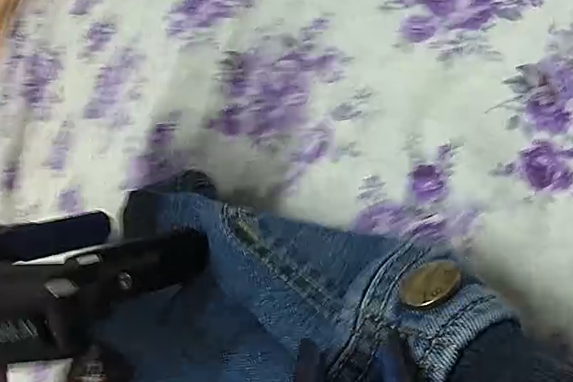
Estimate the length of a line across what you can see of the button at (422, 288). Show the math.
Real size: about 1.7 cm
Edge pixels: (400, 300), (459, 269)
Size in pixels = sqrt((459 - 400)^2 + (300 - 269)^2) = 67 px
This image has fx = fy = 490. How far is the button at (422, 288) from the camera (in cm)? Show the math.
Distance from the camera = focal length * real size / size in pixels = 490 * 1.7 / 67 = 12.4 cm
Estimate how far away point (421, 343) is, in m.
0.117
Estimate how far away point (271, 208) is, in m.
0.218
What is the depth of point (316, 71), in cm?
22.7
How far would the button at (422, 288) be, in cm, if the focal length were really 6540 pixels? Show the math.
Distance from the camera = focal length * real size / size in pixels = 6540 * 1.7 / 67 = 165.9 cm
